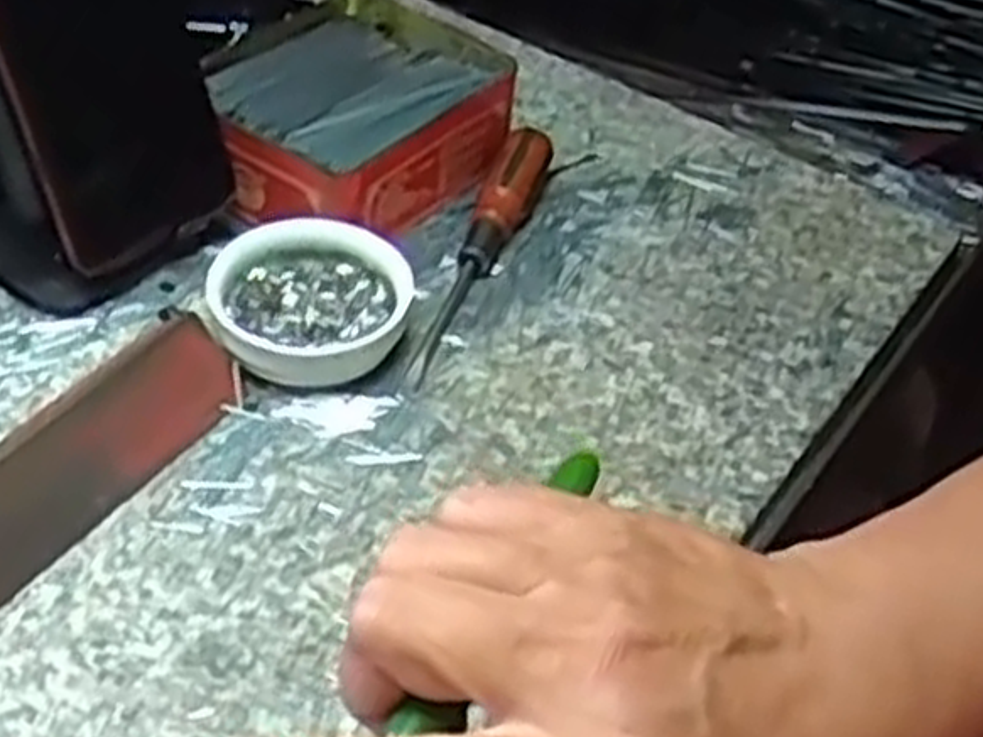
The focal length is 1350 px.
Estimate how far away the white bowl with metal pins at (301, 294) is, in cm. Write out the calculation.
Edges: (200, 302), (413, 302)
Real size across the view ≈ 7.7 cm
Size in the image = 413 − 200 = 213 px
Distance = focal length × real size ÷ size in the image = 1350 × 7.7 ÷ 213 = 48.8 cm
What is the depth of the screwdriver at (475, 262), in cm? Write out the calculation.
Edges: (543, 132), (402, 390)
Real size across the view ≈ 11.6 cm
Size in the image = √((543 − 402)² + (390 − 132)²) = 294 px
Distance = focal length × real size ÷ size in the image = 1350 × 11.6 ÷ 294 = 53.3 cm
